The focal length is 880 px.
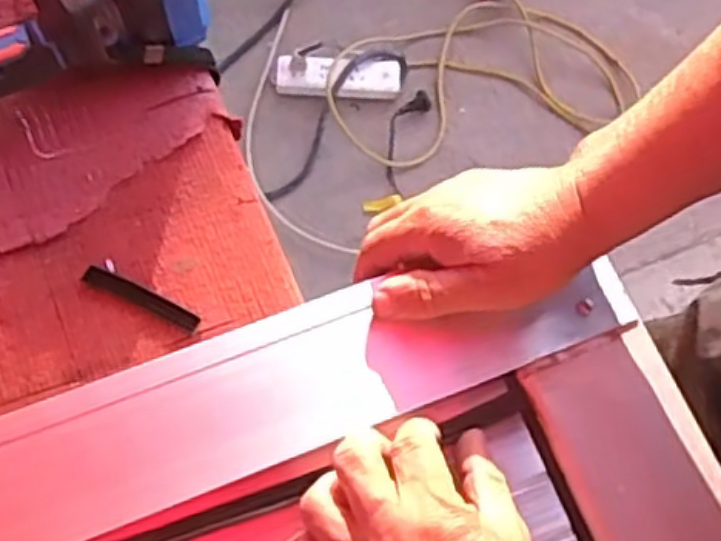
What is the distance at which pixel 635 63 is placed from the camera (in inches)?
55.18

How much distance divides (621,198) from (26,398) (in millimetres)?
322

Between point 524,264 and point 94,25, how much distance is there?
0.880 ft

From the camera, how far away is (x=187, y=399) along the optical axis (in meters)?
0.442

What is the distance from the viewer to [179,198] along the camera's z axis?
512 millimetres

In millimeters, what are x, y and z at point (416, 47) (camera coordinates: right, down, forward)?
(89, -355, 1378)

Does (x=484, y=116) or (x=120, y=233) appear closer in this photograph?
(x=120, y=233)

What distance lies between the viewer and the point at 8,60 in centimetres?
47.2

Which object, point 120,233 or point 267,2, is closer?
point 120,233

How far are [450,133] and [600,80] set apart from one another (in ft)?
0.868

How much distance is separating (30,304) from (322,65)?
0.905m

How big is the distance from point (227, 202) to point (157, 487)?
171mm

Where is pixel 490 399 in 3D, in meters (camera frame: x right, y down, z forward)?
(0.067, 0.066, 0.464)

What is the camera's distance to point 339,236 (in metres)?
1.256

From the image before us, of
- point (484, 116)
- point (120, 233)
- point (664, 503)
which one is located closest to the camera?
point (664, 503)

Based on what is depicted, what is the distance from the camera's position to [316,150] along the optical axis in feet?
4.257

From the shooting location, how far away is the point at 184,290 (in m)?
0.493

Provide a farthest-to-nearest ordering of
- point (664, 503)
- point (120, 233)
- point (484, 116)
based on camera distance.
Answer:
point (484, 116), point (120, 233), point (664, 503)

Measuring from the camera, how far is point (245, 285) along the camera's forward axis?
1.633ft

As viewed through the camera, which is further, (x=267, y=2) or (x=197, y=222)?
(x=267, y=2)

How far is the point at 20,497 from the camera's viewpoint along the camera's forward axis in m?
0.422

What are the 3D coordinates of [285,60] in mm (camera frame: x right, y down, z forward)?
(-114, -321, 1320)

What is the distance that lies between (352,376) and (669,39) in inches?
45.89
